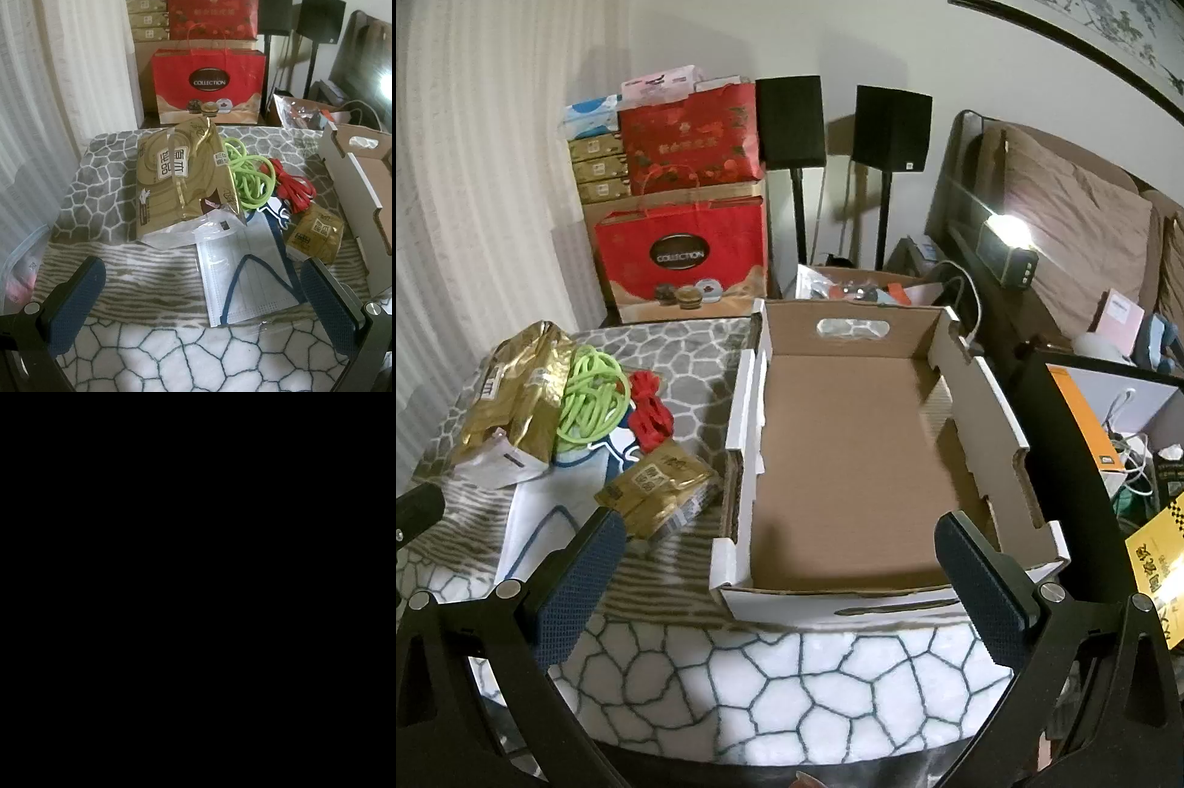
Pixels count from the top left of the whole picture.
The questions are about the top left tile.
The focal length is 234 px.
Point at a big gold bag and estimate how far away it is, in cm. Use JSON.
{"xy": [178, 180], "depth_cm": 21.6}
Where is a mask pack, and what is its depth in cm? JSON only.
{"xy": [249, 276], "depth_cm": 21.8}
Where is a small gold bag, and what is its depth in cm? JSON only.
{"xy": [315, 236], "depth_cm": 21.7}
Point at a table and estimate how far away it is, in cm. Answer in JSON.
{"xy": [204, 367], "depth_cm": 15.9}
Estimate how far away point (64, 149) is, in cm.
40.9
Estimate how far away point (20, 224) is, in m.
0.384
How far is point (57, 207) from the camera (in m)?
0.477
